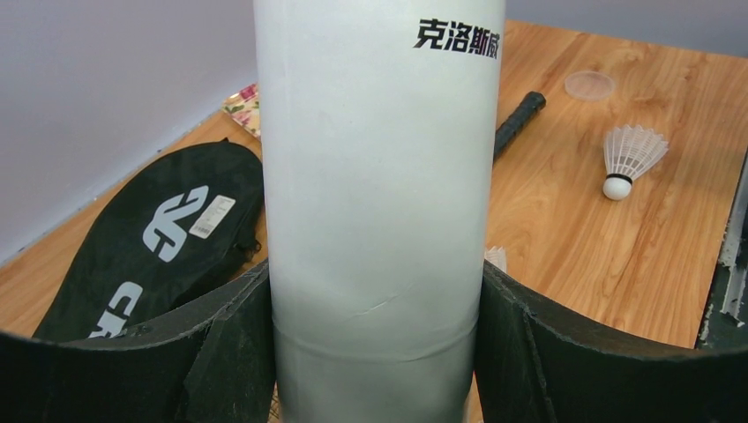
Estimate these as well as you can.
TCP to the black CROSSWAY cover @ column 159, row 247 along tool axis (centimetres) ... 17.9
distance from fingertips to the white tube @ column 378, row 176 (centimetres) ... 7.1
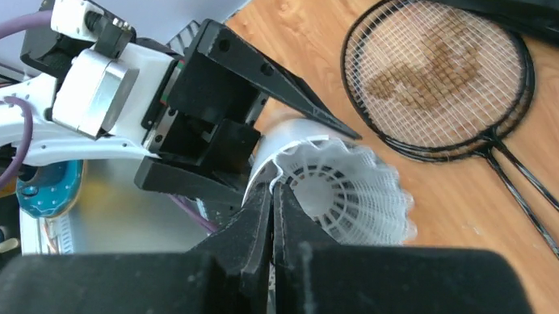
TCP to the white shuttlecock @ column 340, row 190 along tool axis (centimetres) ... 0.9
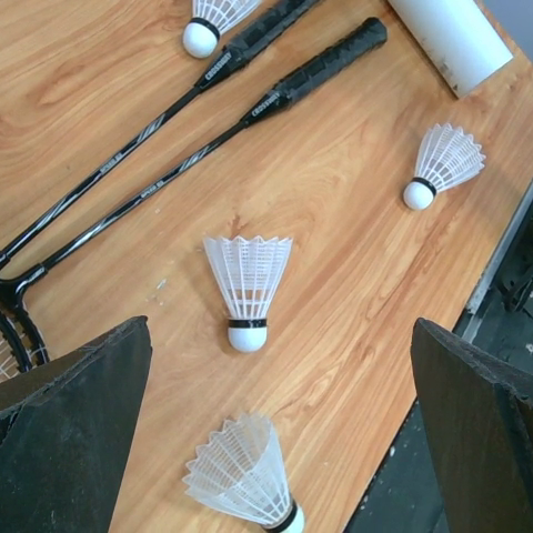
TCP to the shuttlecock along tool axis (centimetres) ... 11.2
